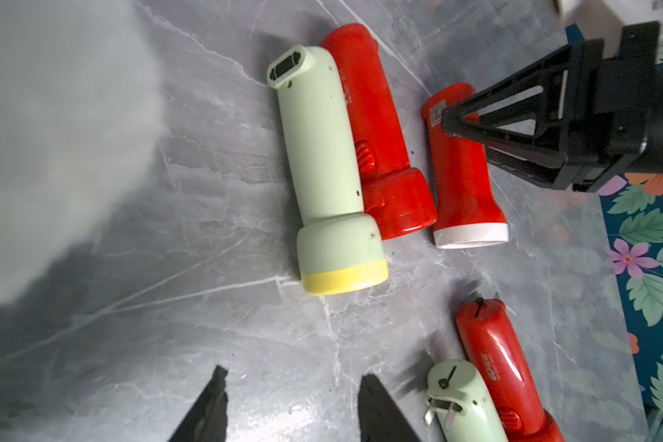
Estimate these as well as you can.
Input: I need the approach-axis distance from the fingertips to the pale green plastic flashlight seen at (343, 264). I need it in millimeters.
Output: roughly 57 mm
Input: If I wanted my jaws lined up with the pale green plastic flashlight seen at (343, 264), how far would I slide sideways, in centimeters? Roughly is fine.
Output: right 2 cm
